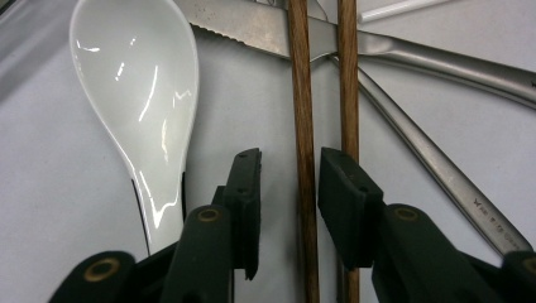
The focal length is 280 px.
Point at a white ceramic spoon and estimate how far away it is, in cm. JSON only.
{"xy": [135, 95], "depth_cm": 10.3}
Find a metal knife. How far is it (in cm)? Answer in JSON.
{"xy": [253, 22], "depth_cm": 11.0}
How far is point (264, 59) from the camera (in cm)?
11.7
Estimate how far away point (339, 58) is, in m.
0.113
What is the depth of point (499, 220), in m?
0.120
